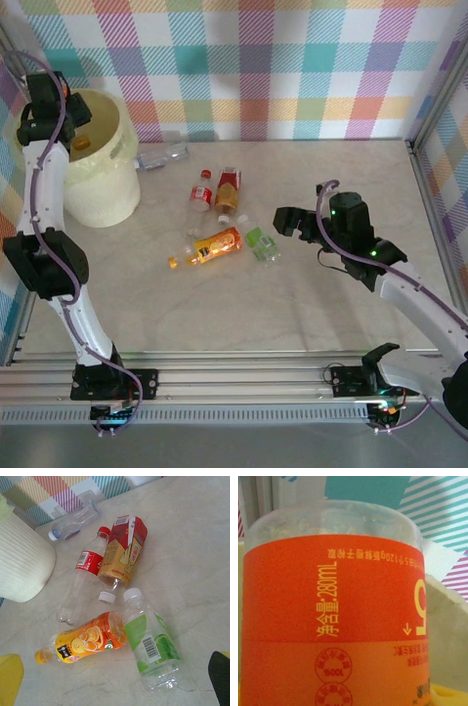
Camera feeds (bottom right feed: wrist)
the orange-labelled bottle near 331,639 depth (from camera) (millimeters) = 57
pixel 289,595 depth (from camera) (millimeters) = 59
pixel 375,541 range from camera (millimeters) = 65
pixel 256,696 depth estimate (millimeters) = 59
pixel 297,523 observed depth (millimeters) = 64
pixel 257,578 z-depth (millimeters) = 65
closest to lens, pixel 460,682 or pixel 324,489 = pixel 460,682
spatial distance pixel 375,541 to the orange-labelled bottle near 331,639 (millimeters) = 28
